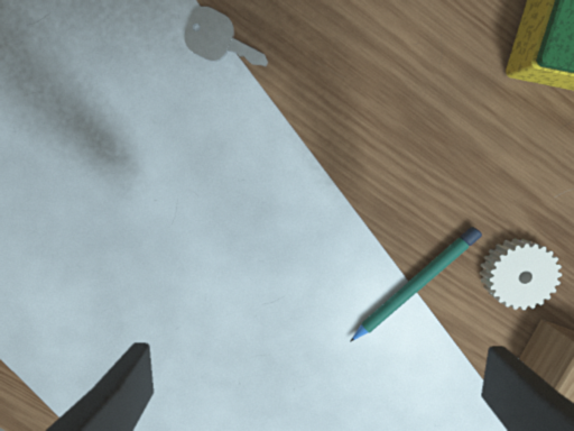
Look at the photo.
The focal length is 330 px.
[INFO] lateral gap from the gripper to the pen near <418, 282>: 0.07 m to the right.
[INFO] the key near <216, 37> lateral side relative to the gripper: Left.
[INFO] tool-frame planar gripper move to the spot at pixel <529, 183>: 0.13 m to the right; 0.05 m up.
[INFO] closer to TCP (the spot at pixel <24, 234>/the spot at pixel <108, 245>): The spot at pixel <108, 245>.
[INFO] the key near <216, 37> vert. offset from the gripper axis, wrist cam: 0.12 m up.
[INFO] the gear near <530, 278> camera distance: 0.19 m.
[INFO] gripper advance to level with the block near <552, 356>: 0.07 m.
